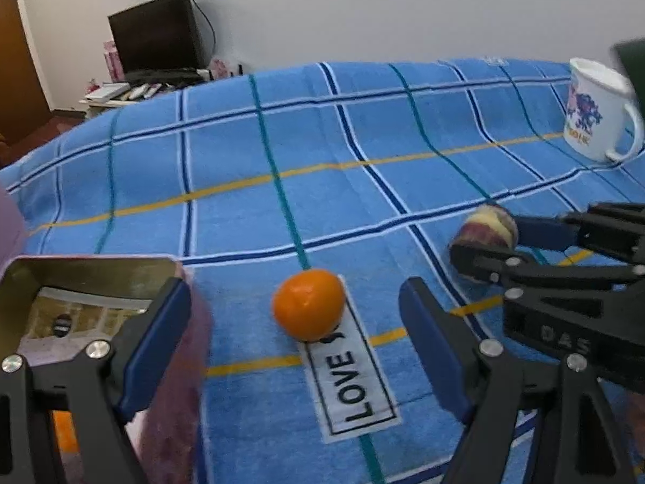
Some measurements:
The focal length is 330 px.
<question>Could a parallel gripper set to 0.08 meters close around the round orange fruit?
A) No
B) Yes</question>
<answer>B)</answer>
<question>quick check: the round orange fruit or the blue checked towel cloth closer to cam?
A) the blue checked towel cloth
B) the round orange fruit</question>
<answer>B)</answer>
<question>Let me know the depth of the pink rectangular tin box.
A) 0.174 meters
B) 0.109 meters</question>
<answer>A)</answer>
